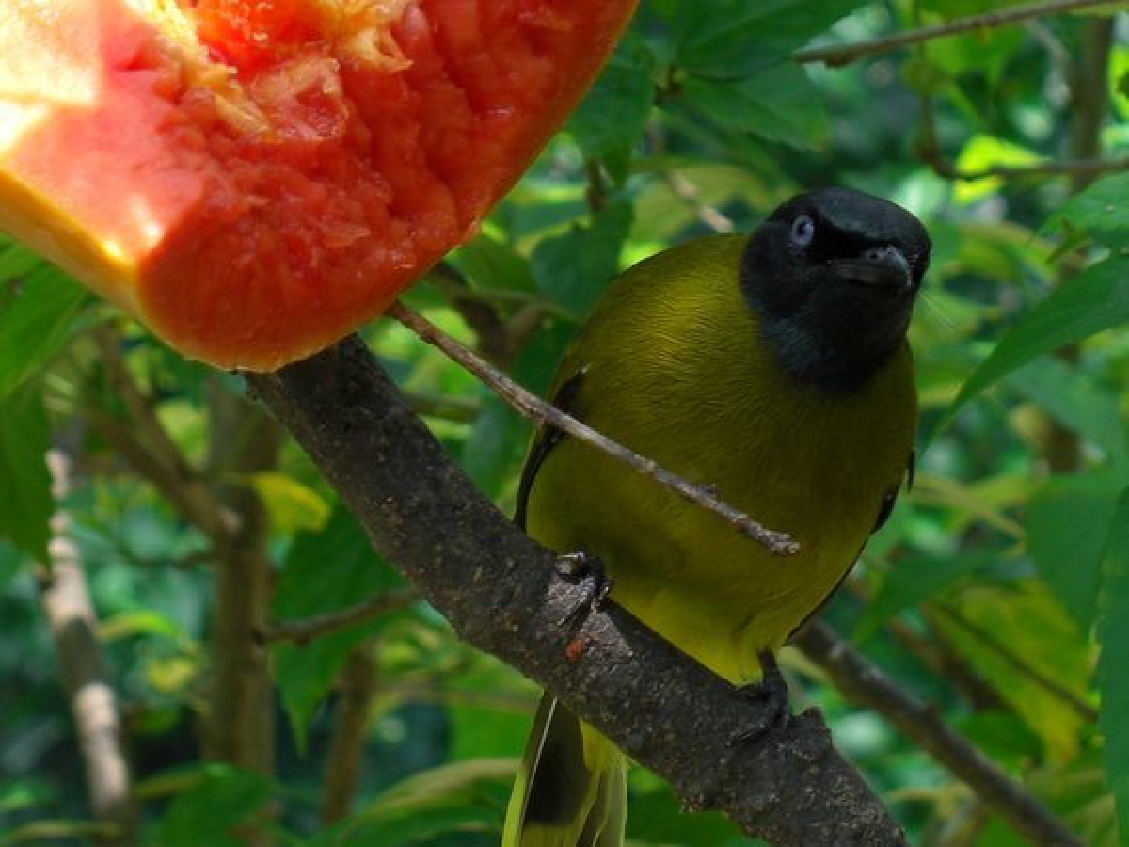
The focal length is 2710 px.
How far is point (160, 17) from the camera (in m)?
0.421
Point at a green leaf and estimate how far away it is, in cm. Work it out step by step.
Location: (317, 593)
Opposite edges: (298, 744), (349, 514)
Span in pixels = √((349 − 298)² + (744 − 514)²) = 236 px
Actual span ≈ 5.0 cm
Depth = focal length × actual span / span in pixels = 2710 × 5.0 / 236 = 57.4 cm
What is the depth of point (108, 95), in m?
0.406
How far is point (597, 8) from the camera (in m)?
0.416
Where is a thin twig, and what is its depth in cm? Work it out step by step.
Location: (588, 433)
Opposite edges: (388, 313), (791, 554)
Span in pixels = √((791 − 388)² + (554 − 313)²) = 470 px
Actual span ≈ 6.7 cm
Depth = focal length × actual span / span in pixels = 2710 × 6.7 / 470 = 38.6 cm
